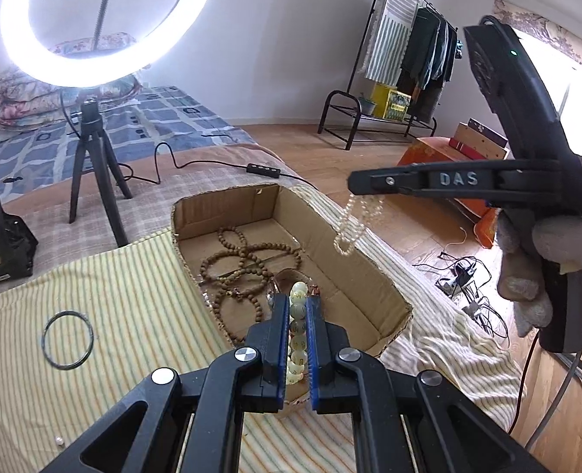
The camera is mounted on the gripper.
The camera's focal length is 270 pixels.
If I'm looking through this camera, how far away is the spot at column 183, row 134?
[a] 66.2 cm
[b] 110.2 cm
[a] 66.2 cm
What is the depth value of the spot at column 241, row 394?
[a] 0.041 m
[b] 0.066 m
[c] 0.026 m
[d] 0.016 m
[b] 0.066 m
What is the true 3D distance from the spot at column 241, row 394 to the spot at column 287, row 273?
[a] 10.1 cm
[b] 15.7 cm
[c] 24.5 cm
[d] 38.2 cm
[c] 24.5 cm
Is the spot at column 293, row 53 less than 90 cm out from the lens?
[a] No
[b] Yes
[a] No
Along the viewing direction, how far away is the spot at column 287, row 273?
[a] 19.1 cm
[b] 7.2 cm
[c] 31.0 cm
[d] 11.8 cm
[c] 31.0 cm
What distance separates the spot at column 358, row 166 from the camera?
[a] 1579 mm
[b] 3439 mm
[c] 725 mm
[a] 1579 mm
